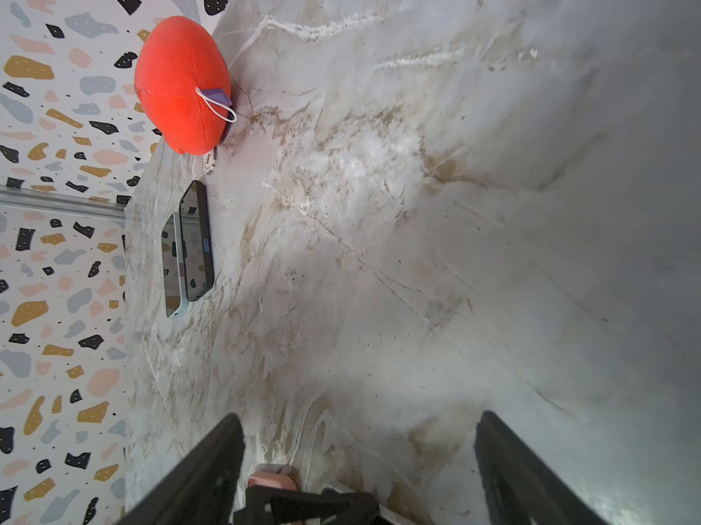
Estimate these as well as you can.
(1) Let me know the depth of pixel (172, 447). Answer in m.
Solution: 0.452 meters.
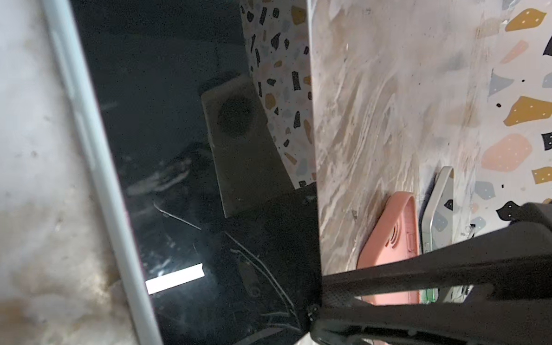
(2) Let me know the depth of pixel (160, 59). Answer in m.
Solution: 0.076 meters.
